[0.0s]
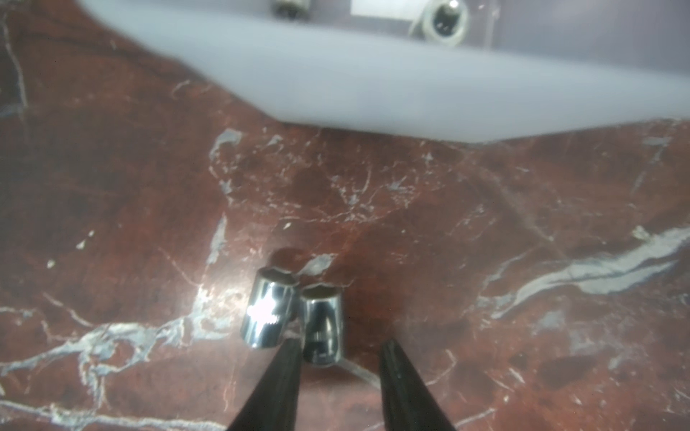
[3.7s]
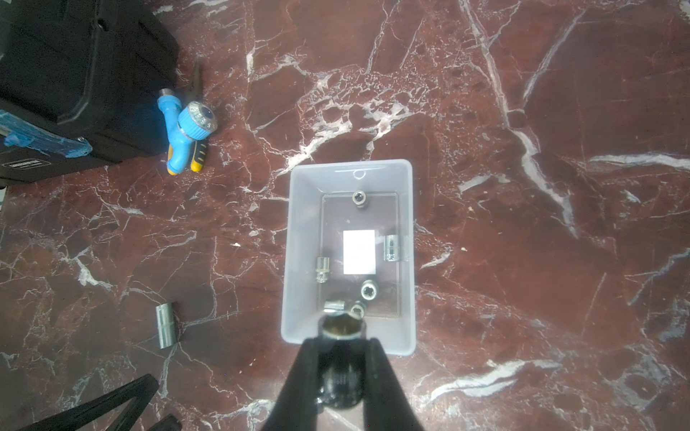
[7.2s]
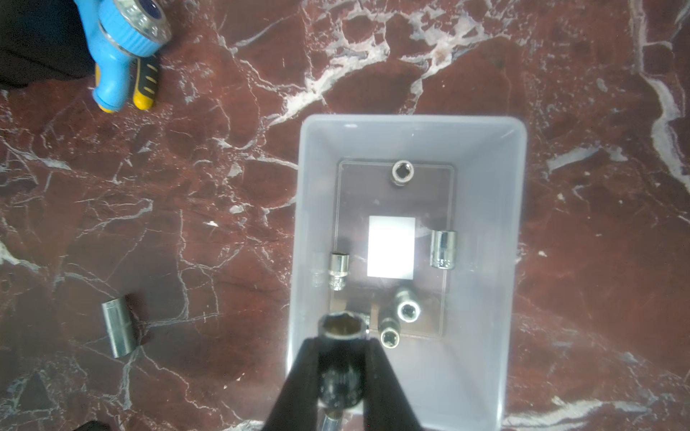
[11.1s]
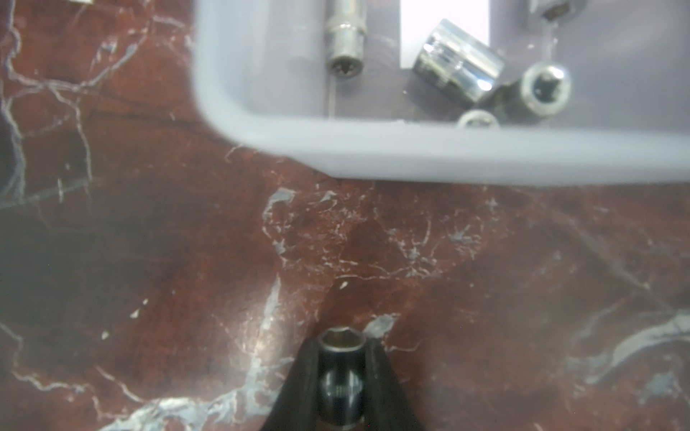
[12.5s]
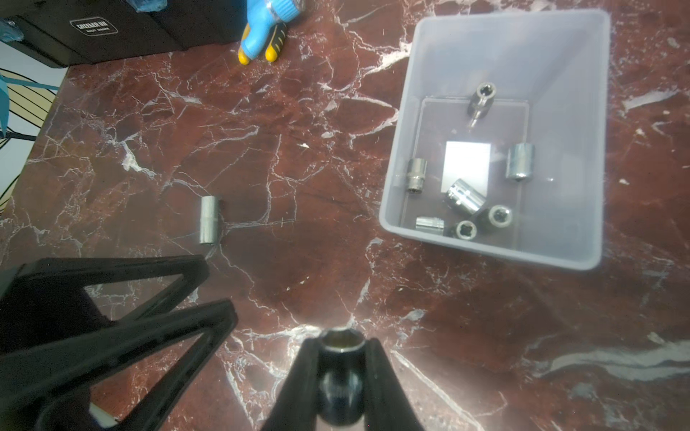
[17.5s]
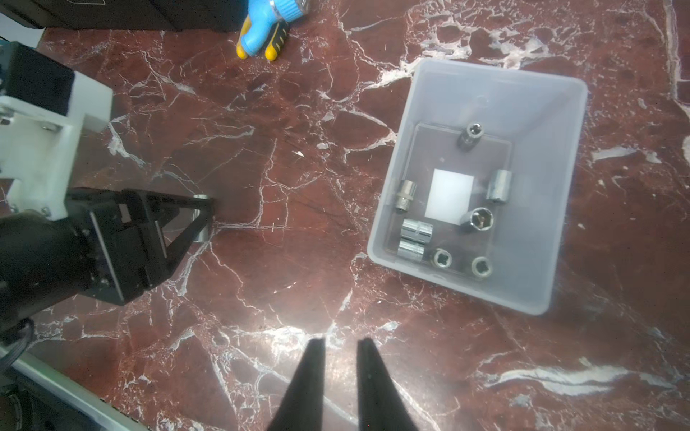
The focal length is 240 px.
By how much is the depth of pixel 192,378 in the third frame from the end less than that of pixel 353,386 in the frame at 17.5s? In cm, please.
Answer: 11.7 cm
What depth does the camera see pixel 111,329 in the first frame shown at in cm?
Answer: 10.8 cm
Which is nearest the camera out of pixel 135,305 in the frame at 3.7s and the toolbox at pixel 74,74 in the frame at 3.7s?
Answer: the toolbox at pixel 74,74 in the frame at 3.7s
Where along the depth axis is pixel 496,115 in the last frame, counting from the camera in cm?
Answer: 20.4 cm
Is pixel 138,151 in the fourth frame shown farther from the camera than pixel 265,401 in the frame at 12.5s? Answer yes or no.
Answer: no
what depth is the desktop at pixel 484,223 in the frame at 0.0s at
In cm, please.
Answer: 11.0 cm
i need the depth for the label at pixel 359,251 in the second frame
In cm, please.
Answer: 27.2 cm
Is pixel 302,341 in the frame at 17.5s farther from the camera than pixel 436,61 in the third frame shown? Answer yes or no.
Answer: yes
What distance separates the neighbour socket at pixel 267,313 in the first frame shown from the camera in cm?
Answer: 9.3 cm
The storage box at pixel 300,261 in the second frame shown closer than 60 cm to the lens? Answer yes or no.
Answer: yes
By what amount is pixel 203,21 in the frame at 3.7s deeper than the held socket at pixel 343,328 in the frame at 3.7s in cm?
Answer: 30.5 cm
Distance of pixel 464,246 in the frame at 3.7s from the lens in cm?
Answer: 25.1 cm
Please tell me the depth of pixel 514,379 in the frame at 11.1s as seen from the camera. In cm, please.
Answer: 9.7 cm
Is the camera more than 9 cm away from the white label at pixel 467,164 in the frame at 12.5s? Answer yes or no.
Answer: yes
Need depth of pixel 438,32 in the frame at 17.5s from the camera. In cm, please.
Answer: 25.9 cm
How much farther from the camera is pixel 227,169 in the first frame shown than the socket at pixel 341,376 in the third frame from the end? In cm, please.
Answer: 2.5 cm
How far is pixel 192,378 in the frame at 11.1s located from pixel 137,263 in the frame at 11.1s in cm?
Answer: 5.1 cm
